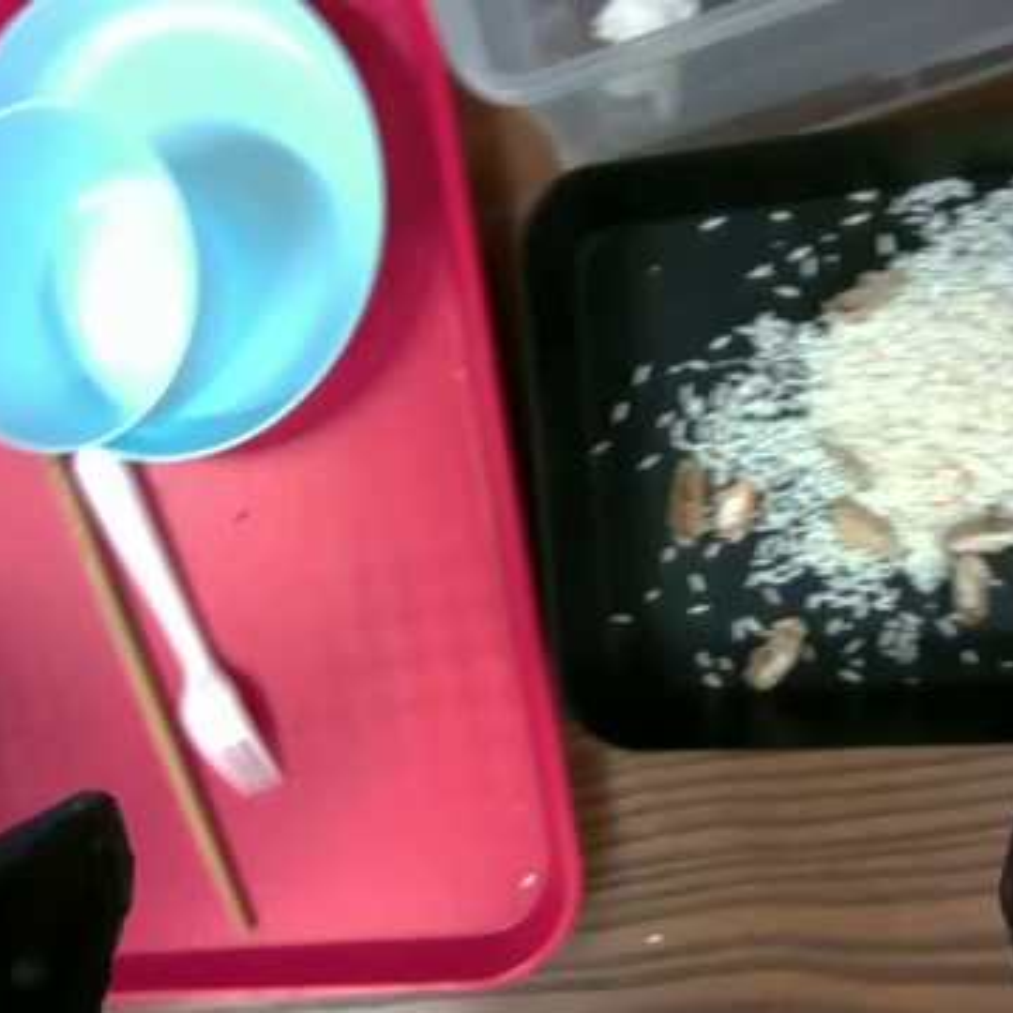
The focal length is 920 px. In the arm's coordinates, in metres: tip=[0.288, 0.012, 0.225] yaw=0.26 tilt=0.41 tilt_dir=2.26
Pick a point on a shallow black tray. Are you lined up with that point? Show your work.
Shallow black tray: pixel (634, 296)
Spot straight below the gripper: (686, 567)
Error right in the image ≈ -0.019 m
Error up in the image ≈ 0.095 m
Image right, in the arm's axes = (cos(yaw), sin(yaw)) = (cos(0.26), sin(0.26)) = (0.966, 0.257)
Image up, in the arm's axes = (-sin(yaw), cos(yaw)) = (-0.257, 0.966)
Move = error right × image right + error up × image up = -0.019 × (0.966, 0.257) + 0.095 × (-0.257, 0.966) = (-0.043, 0.087) m
New position = tip + move = (0.288, 0.012) + (-0.043, 0.087) = (0.245, 0.099) m
Distance to move = √((-0.043)² + 0.087²) = 0.097 m
Lined up (within 0.02 m)? 0.097 ≥ 0.02, so no
